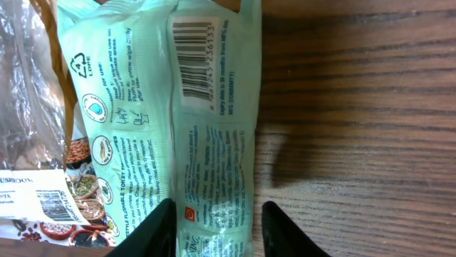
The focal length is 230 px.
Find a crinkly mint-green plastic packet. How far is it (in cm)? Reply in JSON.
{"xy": [214, 36], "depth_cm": 6.8}
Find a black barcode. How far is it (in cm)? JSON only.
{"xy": [50, 196], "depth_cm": 11.4}
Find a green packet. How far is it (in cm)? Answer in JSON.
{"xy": [162, 54], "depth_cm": 7.5}
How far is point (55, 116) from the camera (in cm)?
10.2
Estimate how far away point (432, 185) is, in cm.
8.6
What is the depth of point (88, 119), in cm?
10.0
